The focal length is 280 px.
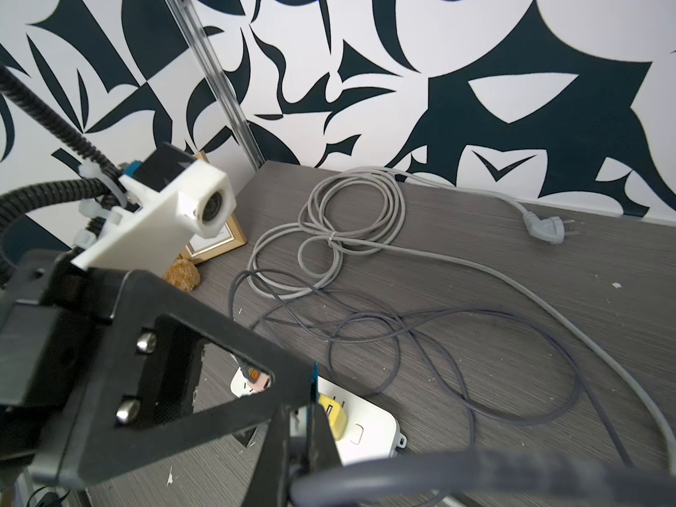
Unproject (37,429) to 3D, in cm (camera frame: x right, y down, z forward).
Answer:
(-9.3, 5.1, 7.5)

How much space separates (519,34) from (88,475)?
51.3 cm

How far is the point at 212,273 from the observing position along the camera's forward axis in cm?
53.5

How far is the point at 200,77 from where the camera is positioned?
0.623 meters

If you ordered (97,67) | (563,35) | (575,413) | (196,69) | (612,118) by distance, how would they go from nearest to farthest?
(575,413) < (563,35) < (612,118) < (97,67) < (196,69)

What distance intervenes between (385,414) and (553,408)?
16.7cm

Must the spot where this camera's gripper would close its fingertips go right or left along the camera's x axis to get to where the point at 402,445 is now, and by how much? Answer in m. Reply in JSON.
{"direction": "right", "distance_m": 0.081}

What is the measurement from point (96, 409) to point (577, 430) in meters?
0.395

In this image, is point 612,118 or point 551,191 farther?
point 551,191

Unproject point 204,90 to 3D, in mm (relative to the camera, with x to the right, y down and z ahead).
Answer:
(-319, -362, 639)

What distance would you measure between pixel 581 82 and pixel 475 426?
15.50 inches

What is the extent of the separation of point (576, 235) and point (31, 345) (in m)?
0.524

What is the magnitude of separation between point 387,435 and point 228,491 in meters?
0.212

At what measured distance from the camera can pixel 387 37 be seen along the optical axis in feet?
1.427

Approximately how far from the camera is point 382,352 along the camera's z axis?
1.261ft

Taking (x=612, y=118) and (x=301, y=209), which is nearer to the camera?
(x=612, y=118)

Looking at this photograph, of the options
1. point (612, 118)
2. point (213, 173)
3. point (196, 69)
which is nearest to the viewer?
point (213, 173)

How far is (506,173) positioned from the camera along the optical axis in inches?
19.67

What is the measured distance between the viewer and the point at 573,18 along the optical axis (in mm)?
345

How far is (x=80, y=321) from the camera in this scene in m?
0.080

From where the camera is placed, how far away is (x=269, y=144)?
0.731 meters

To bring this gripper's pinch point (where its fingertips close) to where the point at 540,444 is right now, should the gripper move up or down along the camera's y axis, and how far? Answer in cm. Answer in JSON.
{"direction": "down", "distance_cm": 12.3}

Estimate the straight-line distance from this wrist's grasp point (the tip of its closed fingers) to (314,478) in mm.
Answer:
35

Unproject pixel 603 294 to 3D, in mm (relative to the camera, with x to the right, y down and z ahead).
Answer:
(297, 44, 367)

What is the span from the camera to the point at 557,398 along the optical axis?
322mm

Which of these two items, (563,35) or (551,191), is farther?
(551,191)

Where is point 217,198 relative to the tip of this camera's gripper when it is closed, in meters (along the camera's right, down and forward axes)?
(-0.052, -0.079, 0.049)
